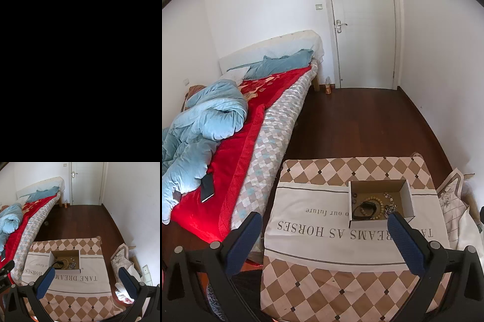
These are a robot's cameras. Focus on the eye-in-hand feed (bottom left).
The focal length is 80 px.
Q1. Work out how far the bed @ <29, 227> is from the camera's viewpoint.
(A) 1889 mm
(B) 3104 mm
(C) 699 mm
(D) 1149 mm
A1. (C)

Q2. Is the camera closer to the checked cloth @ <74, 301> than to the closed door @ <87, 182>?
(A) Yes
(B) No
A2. (A)

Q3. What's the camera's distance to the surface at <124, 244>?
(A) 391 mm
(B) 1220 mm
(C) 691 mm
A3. (C)

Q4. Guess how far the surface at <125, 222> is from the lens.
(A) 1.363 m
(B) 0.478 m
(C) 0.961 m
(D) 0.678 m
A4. (C)

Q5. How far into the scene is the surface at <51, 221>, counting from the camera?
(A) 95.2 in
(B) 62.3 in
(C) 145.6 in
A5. (B)

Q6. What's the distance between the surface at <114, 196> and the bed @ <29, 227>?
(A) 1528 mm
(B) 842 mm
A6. (A)

